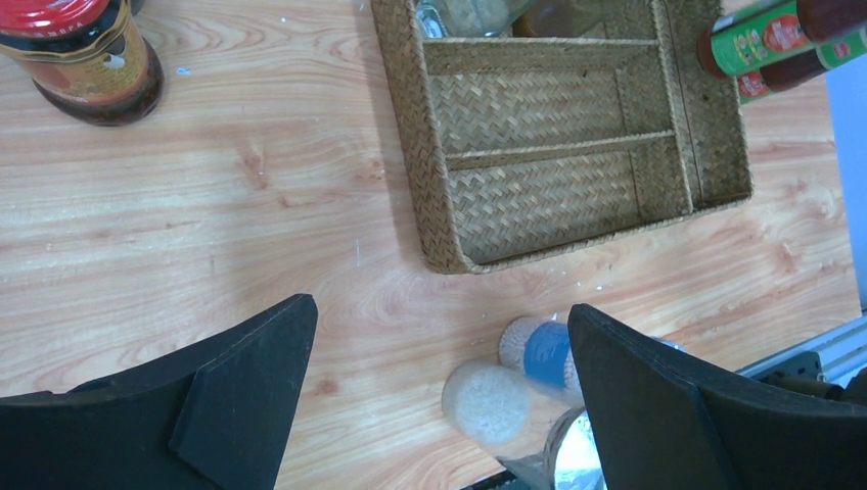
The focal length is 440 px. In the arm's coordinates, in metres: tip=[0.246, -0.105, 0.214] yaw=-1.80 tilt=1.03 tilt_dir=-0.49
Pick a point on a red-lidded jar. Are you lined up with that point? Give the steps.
Red-lidded jar: at (71, 40)
Where the gripper would land if lowered straight down: (335, 297)
Error right in the picture: about -0.135 m
Error up in the picture: about 0.106 m
Picture right, in the arm's axes = (cos(yaw), sin(yaw)) = (cos(-1.80), sin(-1.80)) = (-0.227, -0.974)
Picture up, in the arm's axes = (-sin(yaw), cos(yaw)) = (0.974, -0.227)
Move = error right * picture right + error up * picture up = -0.135 * (-0.227, -0.974) + 0.106 * (0.974, -0.227) = (0.134, 0.107) m
Goal = tip + move = (0.246, -0.105) + (0.134, 0.107) = (0.380, 0.002) m
Length of the move = sqrt(0.134^2 + 0.107^2) = 0.171 m
Lined up (within 0.02 m)? 0.171 >= 0.02, so no
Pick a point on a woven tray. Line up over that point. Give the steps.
Woven tray: at (531, 186)
Where the gripper would land if lowered straight down: (335, 297)
Error right in the picture: about 0.176 m
Error up in the picture: about 0.106 m
Picture right, in the arm's axes = (cos(yaw), sin(yaw)) = (cos(-1.80), sin(-1.80)) = (-0.227, -0.974)
Picture up, in the arm's axes = (-sin(yaw), cos(yaw)) = (0.974, -0.227)
Move = error right * picture right + error up * picture up = 0.176 * (-0.227, -0.974) + 0.106 * (0.974, -0.227) = (0.063, -0.195) m
Goal = tip + move = (0.246, -0.105) + (0.063, -0.195) = (0.309, -0.300) m
Length of the move = sqrt(0.063^2 + (-0.195)^2) = 0.205 m
Lined up before moving (within 0.02 m)? 0.205 >= 0.02, so no
